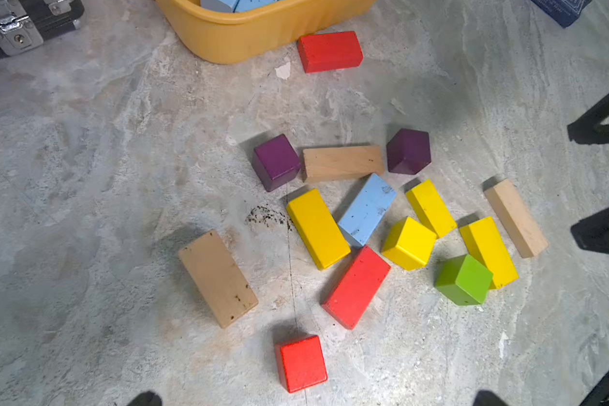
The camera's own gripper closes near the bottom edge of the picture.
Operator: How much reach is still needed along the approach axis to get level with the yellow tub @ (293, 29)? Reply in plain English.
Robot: The fingertips would draw level with the yellow tub @ (293, 29) after a forward move of 279 mm.
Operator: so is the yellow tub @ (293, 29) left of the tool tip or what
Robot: Yes.
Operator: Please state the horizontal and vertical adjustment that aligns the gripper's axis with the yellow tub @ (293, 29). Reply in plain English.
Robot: To line the gripper up with the yellow tub @ (293, 29) in its own frame, it should move 20 mm to the left and 97 mm up.
